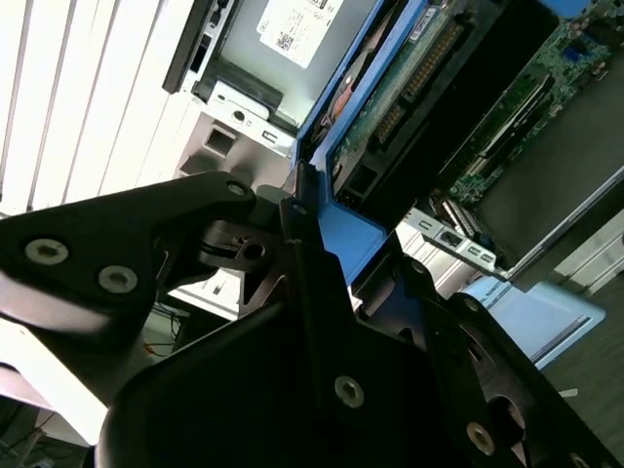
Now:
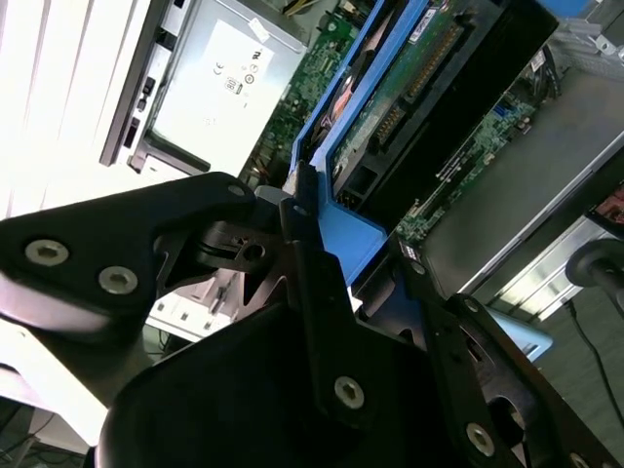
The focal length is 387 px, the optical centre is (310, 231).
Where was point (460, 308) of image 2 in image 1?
on the gripper
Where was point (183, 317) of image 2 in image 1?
[216, 291]
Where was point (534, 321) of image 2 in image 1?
[585, 293]
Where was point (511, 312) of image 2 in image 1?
[561, 283]
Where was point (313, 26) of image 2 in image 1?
out of view
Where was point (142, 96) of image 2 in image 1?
[217, 8]
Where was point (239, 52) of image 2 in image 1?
out of view
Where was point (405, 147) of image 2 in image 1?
moved
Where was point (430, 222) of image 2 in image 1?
[487, 183]
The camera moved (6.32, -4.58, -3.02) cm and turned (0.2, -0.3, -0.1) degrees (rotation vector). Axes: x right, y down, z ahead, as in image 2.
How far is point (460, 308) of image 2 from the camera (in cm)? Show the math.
In image 1: it moves with the camera, so can't triangulate
Depth ≈ 11.6 cm
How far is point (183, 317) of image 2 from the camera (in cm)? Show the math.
In image 1: (216, 291)
Lens distortion: small
Without the rotation = (216, 291) rotated by (-0.2, 0.3, 0.1) degrees = (218, 292)
Parallax in x = 218 − 183 = 35 px
Pixels from centre = 218 − 310 = -92 px
Depth = (focal length × move right − pixels from centre × move ahead) / parallax = (387 × 6.32 − (-92) × (-3.02)) / 35 = (2445.84 − 277.84) / 35 = 2168 / 35 = 61.9 cm
